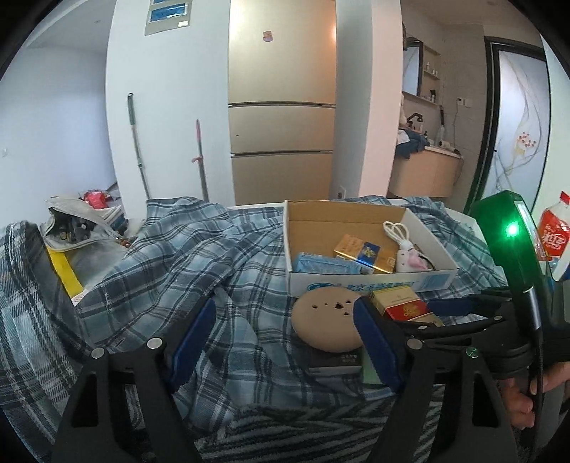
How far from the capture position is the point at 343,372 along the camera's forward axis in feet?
0.529

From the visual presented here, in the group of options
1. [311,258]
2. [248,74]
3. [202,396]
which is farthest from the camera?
[248,74]

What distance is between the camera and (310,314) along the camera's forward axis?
188mm

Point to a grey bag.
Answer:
[75,221]

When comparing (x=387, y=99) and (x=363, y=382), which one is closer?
(x=363, y=382)

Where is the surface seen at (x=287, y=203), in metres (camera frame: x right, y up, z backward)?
(0.005, 0.061, -0.360)

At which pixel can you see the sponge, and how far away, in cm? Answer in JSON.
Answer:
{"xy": [328, 321], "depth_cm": 18.1}

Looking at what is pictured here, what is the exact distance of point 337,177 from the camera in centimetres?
157.3

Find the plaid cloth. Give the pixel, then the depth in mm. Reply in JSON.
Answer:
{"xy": [171, 256], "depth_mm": 265}

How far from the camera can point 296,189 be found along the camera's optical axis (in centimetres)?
112.3

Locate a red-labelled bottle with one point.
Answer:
(552,235)

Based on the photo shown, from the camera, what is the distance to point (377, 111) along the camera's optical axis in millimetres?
1027

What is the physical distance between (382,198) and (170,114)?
1.400 metres

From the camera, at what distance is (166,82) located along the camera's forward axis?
99.5 cm

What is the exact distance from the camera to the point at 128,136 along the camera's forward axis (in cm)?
111.4

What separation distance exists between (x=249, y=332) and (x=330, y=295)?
0.285 ft

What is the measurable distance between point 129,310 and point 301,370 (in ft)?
0.593

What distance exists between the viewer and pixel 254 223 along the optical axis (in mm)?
374

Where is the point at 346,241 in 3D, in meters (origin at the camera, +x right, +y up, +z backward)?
(0.088, -0.001, -0.305)

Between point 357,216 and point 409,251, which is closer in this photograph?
point 409,251

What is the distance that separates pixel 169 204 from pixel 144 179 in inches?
51.97
